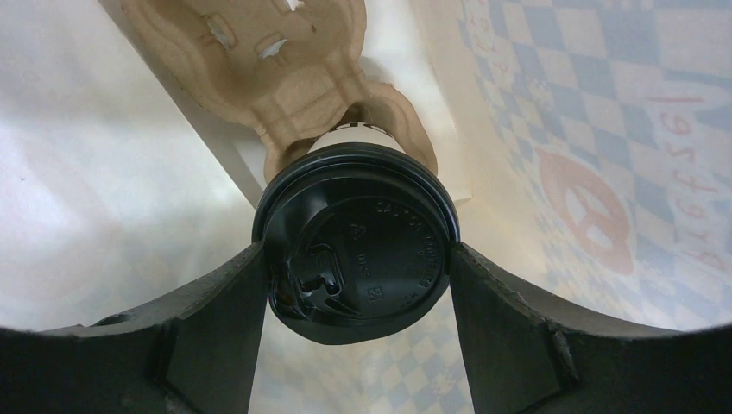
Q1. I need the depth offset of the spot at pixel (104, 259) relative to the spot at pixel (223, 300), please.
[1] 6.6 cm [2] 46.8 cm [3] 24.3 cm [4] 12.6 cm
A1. 4

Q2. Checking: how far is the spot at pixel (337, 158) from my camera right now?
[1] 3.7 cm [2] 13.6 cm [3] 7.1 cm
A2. 2

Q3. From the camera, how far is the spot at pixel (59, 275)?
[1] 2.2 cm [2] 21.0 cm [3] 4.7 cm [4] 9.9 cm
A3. 2

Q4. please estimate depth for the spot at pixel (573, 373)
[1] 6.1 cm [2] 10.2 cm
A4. 1

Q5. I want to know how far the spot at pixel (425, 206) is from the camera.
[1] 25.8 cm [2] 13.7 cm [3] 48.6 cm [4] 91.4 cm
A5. 2

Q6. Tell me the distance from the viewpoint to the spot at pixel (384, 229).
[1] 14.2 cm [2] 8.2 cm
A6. 1

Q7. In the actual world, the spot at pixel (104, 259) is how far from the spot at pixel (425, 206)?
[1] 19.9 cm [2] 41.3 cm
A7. 1

